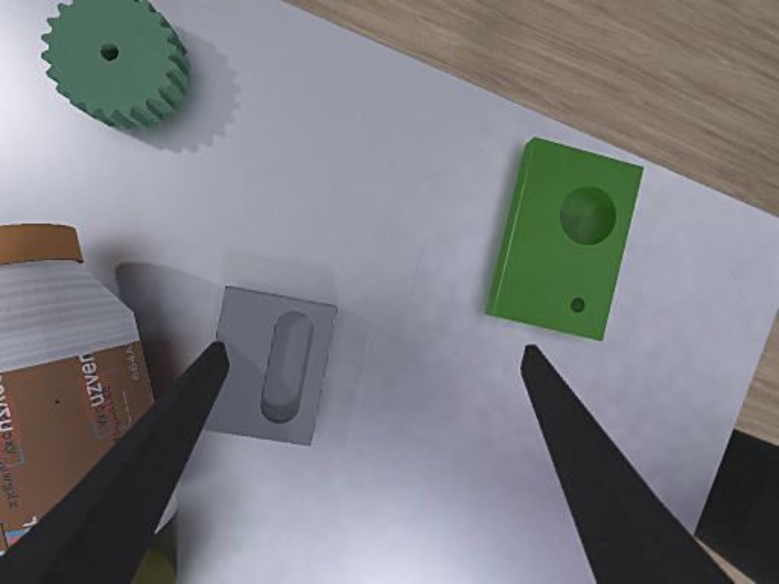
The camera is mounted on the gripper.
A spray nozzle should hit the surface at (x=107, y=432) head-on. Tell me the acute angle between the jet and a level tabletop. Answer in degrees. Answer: 34
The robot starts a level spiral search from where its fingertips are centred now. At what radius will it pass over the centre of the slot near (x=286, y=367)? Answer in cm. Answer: 4.1
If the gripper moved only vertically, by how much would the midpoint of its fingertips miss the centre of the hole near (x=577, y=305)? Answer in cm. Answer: 9.9
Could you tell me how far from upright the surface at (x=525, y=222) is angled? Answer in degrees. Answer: 90
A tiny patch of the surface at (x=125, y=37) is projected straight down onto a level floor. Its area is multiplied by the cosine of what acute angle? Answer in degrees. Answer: 0
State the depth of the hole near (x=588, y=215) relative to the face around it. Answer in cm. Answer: 0.7
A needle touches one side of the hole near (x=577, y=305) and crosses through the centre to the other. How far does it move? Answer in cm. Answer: 0.7
